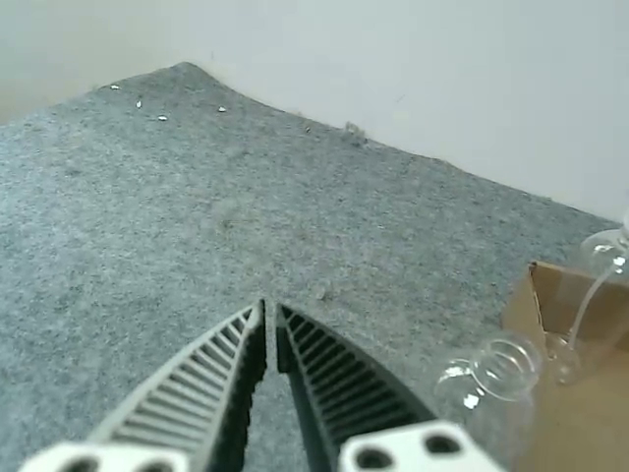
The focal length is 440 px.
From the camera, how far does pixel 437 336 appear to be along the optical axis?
1.162 ft

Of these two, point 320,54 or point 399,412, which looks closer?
point 399,412

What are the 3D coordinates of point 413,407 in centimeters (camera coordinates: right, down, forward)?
(1.9, 3.3, 8.6)

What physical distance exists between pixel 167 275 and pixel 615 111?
46.0cm

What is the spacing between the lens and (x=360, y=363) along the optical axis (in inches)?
3.93

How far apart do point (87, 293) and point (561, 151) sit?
19.40 inches

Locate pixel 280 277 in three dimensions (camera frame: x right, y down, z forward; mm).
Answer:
(-28, 34, 385)

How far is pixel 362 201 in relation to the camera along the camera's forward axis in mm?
473

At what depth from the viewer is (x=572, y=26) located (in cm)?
42.4

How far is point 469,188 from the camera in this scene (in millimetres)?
509

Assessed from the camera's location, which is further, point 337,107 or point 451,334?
point 337,107

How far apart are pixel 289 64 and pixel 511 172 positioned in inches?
12.46

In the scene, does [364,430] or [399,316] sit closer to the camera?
[364,430]

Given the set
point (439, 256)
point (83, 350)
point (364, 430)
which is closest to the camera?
point (364, 430)

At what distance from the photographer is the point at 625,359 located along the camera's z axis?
1.096ft

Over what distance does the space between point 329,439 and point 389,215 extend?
1.274 ft

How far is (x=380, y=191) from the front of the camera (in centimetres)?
48.7

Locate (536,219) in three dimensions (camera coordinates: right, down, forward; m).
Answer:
(0.242, -0.020, 0.482)

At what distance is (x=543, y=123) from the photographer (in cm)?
48.6

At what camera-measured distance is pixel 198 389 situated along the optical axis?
3.67 inches

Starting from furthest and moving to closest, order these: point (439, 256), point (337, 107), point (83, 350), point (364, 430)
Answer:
point (337, 107) → point (439, 256) → point (83, 350) → point (364, 430)

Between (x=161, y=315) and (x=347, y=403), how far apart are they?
0.280 meters

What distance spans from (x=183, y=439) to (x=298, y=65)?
1.886 ft
